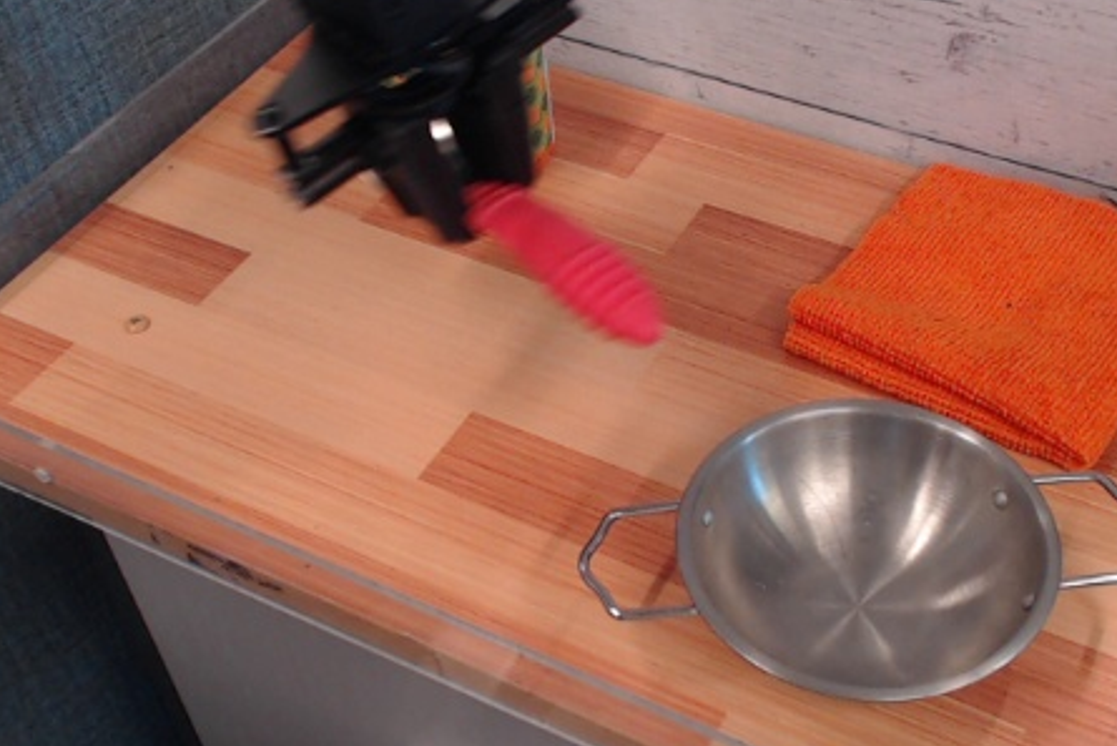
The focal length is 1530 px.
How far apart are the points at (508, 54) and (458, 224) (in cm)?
5.1
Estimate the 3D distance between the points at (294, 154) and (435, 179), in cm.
4.1
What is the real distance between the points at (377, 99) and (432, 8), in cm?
2.8
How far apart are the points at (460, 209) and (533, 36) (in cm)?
5.4
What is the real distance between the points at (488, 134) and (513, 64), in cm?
2.8
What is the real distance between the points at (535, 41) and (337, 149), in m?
0.070
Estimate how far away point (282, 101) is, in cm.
39.5
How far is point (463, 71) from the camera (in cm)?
42.6
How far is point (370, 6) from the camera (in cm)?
38.8
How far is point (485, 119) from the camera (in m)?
0.440
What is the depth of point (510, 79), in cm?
42.7
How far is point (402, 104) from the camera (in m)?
0.410
